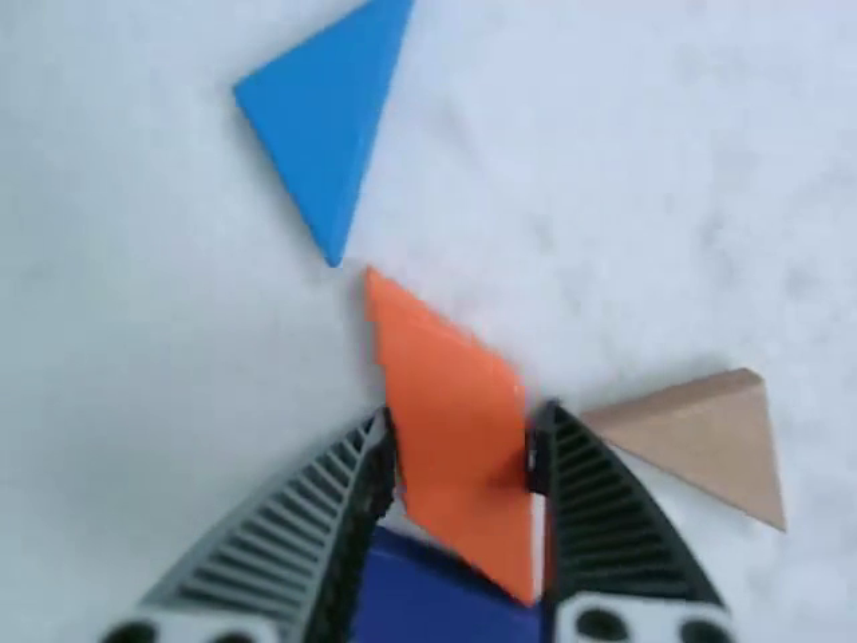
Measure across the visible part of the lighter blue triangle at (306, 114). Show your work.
Real size: about 2.2 cm
Opposite edges: (234, 94), (375, 134)
Size in the image = sqrt((375 - 234)^2 + (134 - 94)^2) = 147 px
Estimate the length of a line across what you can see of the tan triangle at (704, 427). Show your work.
Real size: about 2.2 cm
Opposite edges: (679, 479), (734, 370)
Size in the image = sqrt((734 - 679)^2 + (479 - 370)^2) = 122 px
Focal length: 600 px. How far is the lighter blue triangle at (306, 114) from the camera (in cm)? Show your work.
Distance from the camera = focal length * real size / size in the image = 600 * 2.2 / 147 = 9.0 cm
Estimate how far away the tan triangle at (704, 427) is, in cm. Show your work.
Distance from the camera = focal length * real size / size in the image = 600 * 2.2 / 122 = 10.8 cm
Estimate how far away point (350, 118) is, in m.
0.093
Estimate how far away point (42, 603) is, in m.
0.127
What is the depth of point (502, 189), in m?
0.105
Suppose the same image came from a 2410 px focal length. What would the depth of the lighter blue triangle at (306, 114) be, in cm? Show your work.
Distance from the camera = focal length * real size / size in the image = 2410 * 2.2 / 147 = 36.1 cm
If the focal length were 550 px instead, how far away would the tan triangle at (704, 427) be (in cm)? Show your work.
Distance from the camera = focal length * real size / size in the image = 550 * 2.2 / 122 = 9.9 cm
